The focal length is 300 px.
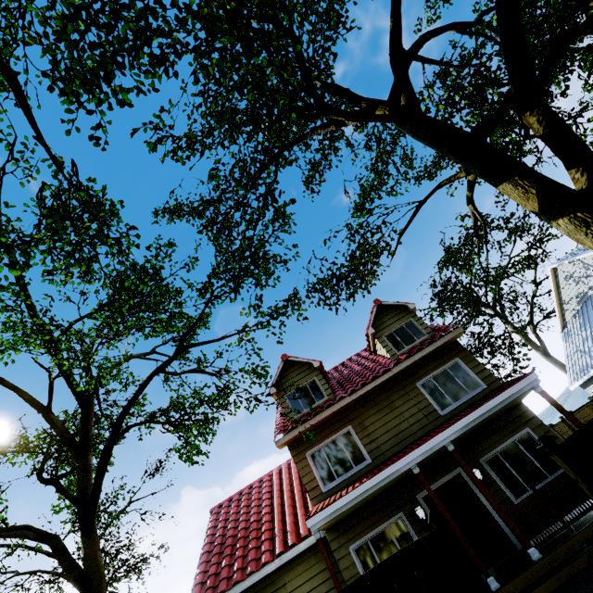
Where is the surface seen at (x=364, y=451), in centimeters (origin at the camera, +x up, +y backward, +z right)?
(-559, -1067, 245)

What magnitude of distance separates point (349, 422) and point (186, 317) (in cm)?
892

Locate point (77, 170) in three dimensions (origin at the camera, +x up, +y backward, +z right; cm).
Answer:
(331, -781, -577)

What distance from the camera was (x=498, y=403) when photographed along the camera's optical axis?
344 inches

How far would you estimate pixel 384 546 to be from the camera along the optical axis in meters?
9.10

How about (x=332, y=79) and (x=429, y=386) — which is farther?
(x=332, y=79)

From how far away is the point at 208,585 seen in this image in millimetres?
10195

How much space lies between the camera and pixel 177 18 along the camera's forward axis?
5.41m

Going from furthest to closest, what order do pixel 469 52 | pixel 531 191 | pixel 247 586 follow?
pixel 247 586, pixel 469 52, pixel 531 191

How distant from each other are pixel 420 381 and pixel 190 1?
41.7 feet

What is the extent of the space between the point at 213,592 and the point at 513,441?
11177 mm

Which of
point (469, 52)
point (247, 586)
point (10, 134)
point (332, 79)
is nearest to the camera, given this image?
point (10, 134)

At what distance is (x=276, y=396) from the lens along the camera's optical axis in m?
13.0

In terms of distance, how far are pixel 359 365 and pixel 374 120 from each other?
1044 cm

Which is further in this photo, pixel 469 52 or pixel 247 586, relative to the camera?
pixel 247 586

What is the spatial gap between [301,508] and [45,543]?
8.41 meters

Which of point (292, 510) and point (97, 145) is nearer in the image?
point (97, 145)

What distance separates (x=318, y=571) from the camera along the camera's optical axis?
980cm

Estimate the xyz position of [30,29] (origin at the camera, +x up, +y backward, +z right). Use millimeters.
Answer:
(7642, -8477, -7616)

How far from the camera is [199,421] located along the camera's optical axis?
13758mm

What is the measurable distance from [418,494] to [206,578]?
8.17m

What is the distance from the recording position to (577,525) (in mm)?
7199

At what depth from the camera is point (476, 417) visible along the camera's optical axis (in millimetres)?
8648
